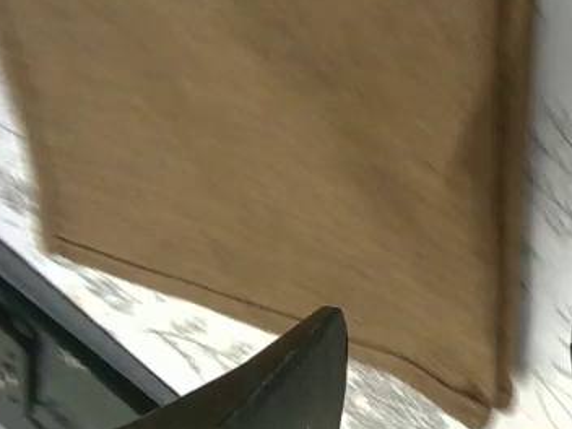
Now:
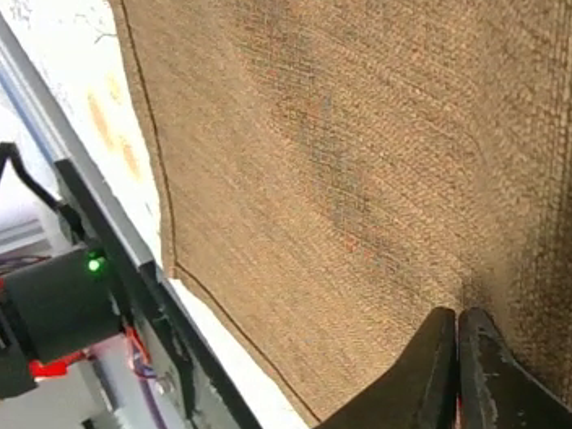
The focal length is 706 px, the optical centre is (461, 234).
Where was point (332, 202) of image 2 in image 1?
[289, 59]
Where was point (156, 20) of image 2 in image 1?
out of view
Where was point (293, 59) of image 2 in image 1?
out of view
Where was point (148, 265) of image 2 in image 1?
out of view
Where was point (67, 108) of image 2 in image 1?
out of view
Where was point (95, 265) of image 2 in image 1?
out of view
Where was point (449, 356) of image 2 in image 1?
on the gripper
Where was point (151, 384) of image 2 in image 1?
out of view
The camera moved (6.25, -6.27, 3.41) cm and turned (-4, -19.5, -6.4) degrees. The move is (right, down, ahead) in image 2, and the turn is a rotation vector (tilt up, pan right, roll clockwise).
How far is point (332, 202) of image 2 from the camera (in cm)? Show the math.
Match in image 1: (289, 59)
Lens distortion: small
Corrected for the turn = (289, 59) rotated by (4, 19.5, 6.4) degrees = (555, 5)
Disparity in x = 555 - 332 = 223 px
Pixels from centre = 555 - 461 = 94 px
Depth = (focal length * move right - pixels from centre * move ahead) / disparity = (706 * 6.25 - 94 * 3.41) / 223 = (4412.5 - 320.54) / 223 = 4091.96 / 223 = 18.3 cm
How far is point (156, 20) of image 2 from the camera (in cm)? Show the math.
Match in image 1: out of view, so can't triangulate
Estimated depth: about 24.1 cm
